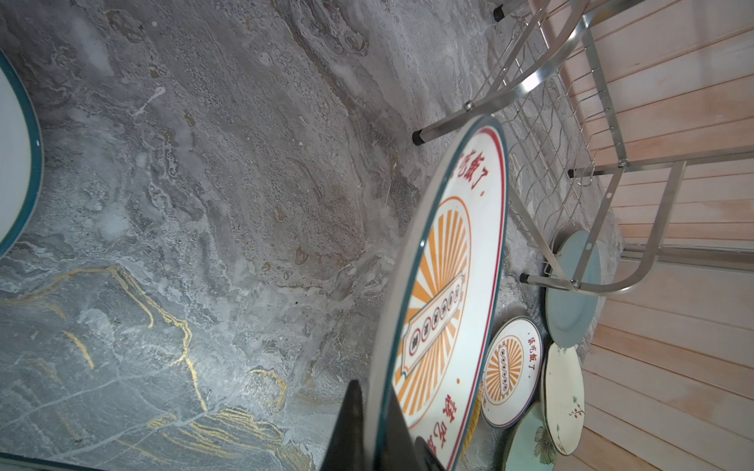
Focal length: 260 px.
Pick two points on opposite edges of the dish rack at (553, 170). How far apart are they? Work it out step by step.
Physical span ≈ 34.1 cm
Edges: (504, 41), (661, 243)
Span in pixels = √((661 − 504)² + (243 − 41)²) = 256 px
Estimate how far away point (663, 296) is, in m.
0.65
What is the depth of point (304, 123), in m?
0.25
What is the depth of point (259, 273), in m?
0.24
